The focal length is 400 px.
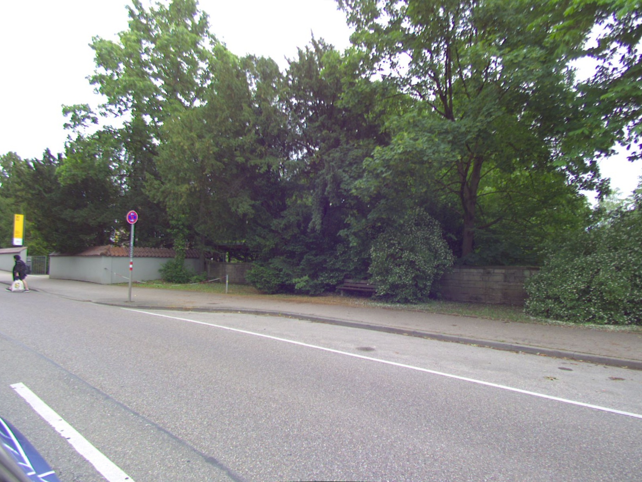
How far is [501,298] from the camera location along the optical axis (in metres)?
13.4

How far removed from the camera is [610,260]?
9316 millimetres

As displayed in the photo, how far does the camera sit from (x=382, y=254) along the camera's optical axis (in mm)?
13082

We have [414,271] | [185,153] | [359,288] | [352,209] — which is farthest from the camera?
[352,209]

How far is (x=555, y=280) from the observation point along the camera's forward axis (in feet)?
33.4

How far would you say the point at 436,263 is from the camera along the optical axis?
13241 mm

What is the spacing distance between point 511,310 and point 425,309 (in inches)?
93.5

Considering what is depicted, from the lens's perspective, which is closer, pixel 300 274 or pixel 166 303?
pixel 166 303

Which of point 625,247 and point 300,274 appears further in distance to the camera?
point 300,274

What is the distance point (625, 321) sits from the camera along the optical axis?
9.22 m

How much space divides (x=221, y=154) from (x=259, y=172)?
1.65 m

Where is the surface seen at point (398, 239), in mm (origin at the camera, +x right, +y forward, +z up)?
(2604, 13409, 64)

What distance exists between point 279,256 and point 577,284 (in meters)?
10.8

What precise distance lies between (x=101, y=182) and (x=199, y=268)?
24.0 feet

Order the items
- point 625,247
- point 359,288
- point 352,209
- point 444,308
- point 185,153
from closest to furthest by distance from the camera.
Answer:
point 625,247 → point 444,308 → point 185,153 → point 359,288 → point 352,209

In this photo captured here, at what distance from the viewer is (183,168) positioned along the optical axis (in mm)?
14206

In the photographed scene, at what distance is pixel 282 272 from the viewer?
1581 cm

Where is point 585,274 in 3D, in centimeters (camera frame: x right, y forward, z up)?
(647, 962, -79)

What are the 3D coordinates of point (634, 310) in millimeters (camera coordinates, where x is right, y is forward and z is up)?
(7554, 9435, -1625)

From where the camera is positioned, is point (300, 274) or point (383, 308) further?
point (300, 274)

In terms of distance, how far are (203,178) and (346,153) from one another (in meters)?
5.87

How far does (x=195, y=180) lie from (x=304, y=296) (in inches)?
243

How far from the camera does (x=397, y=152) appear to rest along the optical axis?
31.1 ft
